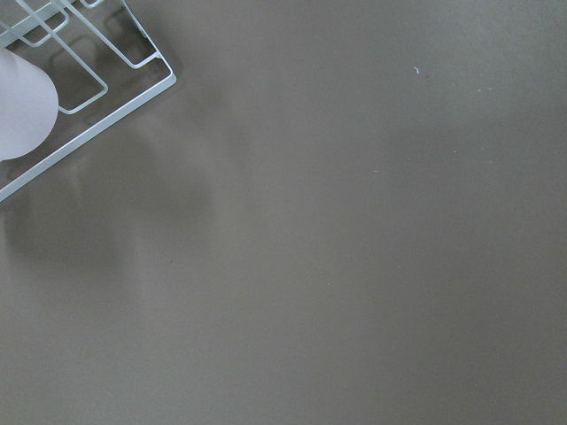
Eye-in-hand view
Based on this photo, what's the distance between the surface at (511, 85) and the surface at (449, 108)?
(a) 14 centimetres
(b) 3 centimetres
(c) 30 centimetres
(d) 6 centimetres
d
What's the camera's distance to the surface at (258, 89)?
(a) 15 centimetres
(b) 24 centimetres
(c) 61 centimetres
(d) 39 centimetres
d
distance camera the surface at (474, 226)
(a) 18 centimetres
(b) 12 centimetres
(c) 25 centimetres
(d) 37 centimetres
d
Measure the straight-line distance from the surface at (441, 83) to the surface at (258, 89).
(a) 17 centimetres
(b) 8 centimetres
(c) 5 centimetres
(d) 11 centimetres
a
